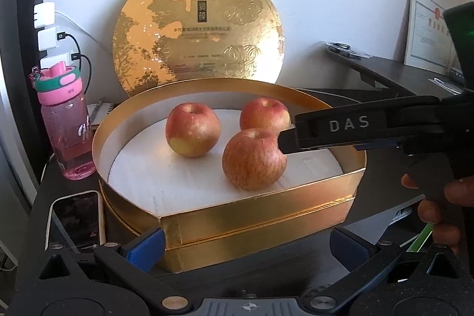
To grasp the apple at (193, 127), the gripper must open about 8cm.
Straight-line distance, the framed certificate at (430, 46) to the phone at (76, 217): 116cm.
